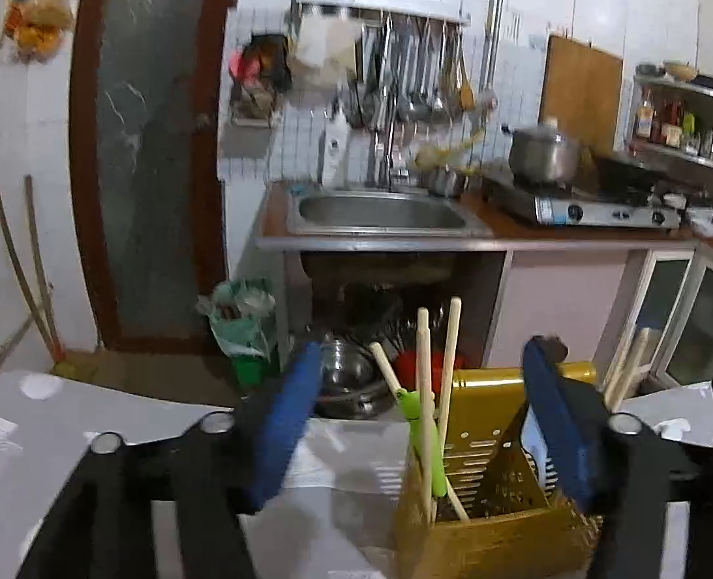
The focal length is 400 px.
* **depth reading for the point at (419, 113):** 124.2 cm.
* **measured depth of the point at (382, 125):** 126.4 cm.
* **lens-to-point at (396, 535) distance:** 27.8 cm.
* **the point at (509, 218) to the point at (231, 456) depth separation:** 104.3 cm.
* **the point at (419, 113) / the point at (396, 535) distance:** 125.3 cm.
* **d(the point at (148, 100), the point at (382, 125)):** 85.2 cm.
